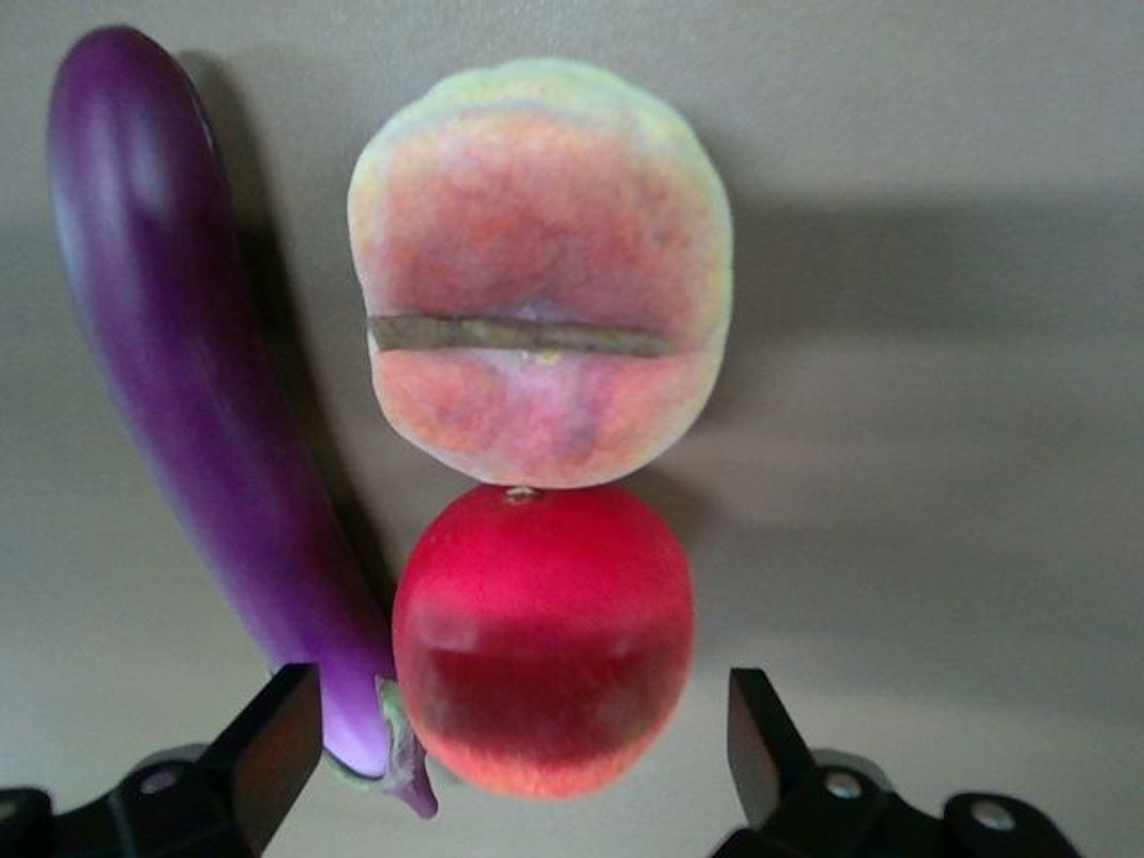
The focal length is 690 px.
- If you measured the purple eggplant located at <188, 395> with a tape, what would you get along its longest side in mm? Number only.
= 208
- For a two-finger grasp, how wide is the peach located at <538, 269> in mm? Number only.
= 65
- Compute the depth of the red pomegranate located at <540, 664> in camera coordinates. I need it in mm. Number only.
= 146
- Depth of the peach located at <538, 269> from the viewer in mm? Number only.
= 113
